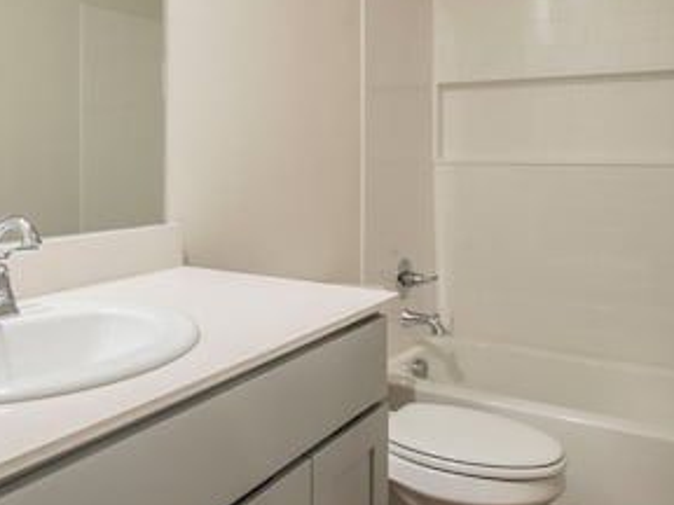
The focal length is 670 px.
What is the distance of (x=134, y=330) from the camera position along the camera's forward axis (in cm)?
111

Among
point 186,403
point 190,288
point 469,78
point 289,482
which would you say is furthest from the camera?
point 469,78

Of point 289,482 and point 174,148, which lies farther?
point 174,148

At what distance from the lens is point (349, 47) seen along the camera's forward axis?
2.32 meters

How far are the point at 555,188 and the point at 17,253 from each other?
7.34 ft

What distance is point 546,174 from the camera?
2861mm

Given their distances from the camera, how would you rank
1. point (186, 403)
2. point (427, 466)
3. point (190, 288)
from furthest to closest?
point (427, 466), point (190, 288), point (186, 403)

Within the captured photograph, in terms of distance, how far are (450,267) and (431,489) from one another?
54.6 inches

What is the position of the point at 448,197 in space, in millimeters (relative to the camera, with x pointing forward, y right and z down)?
(3032, 472, -258)

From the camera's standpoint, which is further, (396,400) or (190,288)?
(396,400)

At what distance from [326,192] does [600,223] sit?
3.94 feet

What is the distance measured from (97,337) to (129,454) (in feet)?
1.42

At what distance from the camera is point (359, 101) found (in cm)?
240

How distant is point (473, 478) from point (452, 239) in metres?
1.42

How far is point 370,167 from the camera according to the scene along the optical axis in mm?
2467

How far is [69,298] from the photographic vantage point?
4.03 ft

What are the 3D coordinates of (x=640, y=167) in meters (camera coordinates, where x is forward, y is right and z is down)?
(2.71, 1.14, -0.35)

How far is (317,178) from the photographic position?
7.11 feet

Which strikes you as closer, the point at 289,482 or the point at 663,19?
the point at 289,482

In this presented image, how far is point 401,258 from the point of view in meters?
2.74

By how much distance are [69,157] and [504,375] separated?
6.87ft

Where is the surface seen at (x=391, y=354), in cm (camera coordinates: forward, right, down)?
(263, 19, 37)

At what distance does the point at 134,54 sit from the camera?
1.45 meters
